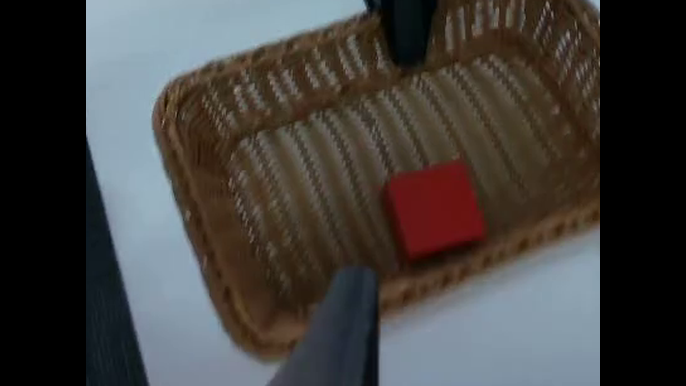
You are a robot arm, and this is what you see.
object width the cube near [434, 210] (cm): 6.3
